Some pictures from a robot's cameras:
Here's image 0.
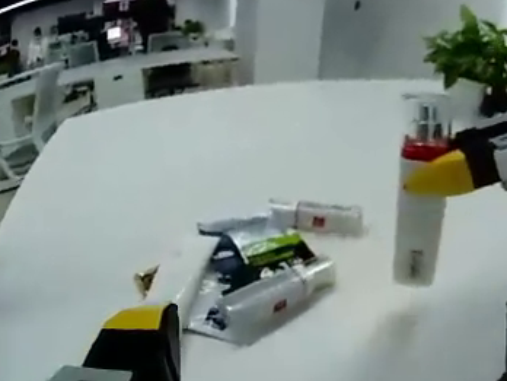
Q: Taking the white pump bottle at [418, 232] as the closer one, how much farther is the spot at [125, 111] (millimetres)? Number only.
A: 745
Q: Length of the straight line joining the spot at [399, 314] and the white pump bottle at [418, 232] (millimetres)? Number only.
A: 108
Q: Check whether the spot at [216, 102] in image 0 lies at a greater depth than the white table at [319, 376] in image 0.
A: yes
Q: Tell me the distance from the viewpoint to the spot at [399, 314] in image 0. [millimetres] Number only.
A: 262
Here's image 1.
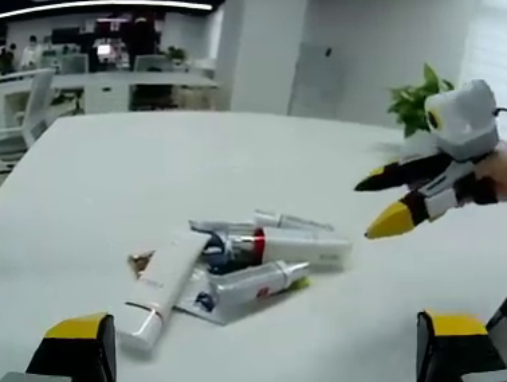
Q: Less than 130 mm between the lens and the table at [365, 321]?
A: no
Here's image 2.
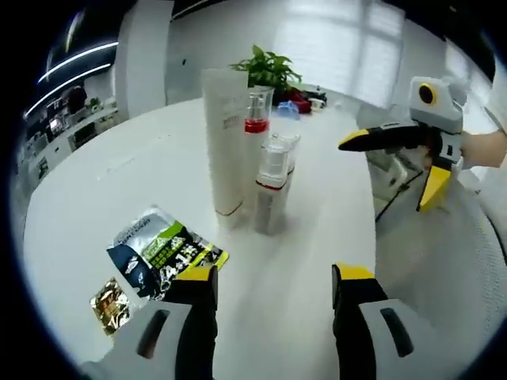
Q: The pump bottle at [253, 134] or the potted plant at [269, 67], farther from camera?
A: potted plant
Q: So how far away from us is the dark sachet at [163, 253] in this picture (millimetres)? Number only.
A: 170
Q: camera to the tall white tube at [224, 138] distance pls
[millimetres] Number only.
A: 137
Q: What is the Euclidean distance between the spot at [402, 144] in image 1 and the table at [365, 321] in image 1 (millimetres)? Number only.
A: 1173
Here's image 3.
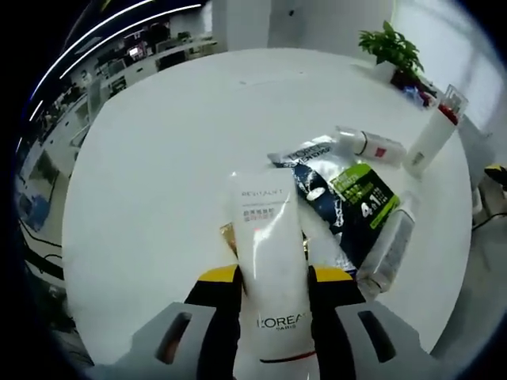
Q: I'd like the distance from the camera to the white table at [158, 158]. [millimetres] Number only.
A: 190
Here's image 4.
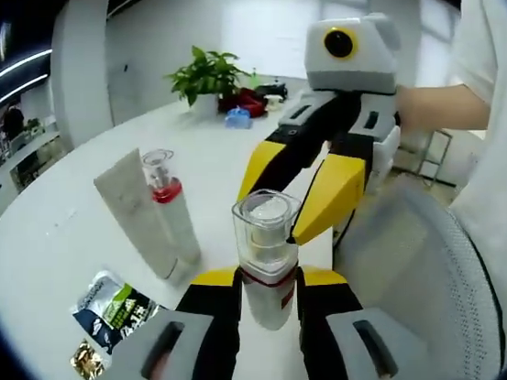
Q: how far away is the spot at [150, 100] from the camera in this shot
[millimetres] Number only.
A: 2365
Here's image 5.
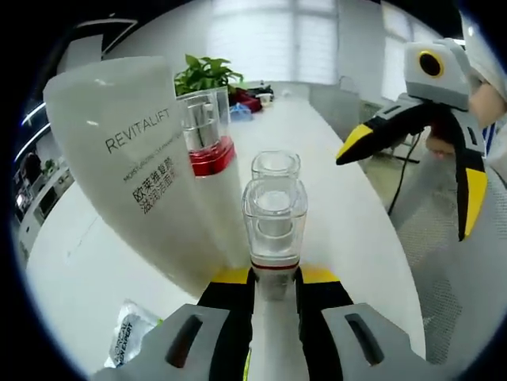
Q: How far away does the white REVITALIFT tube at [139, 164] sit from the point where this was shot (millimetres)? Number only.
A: 39
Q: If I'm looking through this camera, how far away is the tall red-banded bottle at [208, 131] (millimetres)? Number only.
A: 89
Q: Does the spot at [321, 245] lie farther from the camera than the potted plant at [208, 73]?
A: no
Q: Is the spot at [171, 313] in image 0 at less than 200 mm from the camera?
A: yes
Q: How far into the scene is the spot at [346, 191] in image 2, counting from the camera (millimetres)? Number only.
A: 325
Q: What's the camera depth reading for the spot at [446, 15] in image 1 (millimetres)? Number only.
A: 1697
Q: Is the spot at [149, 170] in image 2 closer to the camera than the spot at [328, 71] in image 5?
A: yes
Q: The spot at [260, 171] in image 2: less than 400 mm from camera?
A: yes
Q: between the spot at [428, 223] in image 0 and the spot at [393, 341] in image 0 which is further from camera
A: spot at [393, 341] in image 0
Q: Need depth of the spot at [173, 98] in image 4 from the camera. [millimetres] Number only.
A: 2304
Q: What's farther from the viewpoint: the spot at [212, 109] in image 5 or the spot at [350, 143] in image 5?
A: spot at [350, 143] in image 5
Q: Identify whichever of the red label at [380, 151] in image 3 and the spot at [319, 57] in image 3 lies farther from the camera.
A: spot at [319, 57] in image 3
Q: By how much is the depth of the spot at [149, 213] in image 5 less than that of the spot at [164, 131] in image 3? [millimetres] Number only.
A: 178
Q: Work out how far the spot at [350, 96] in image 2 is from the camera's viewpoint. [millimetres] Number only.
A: 1665
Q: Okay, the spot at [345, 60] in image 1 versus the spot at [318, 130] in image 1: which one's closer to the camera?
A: spot at [318, 130] in image 1
